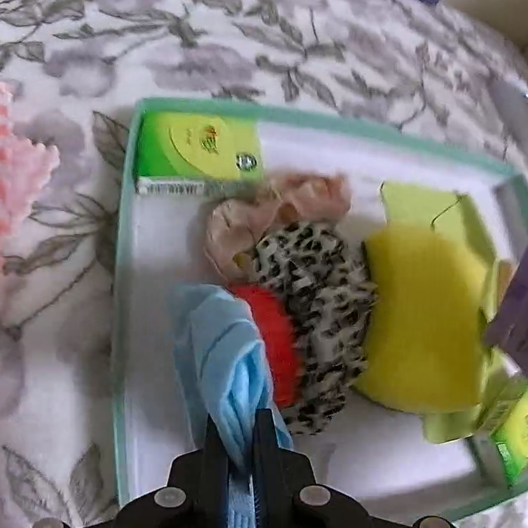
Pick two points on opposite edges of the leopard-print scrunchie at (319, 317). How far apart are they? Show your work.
True size: about 8.5 cm
Opposite edges: (298, 223), (342, 408)
Size in pixels = sqrt((342 - 298)^2 + (408 - 223)^2) = 190 px
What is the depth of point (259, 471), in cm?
8.7
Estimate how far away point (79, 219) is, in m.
0.193
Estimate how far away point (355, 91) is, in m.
0.257
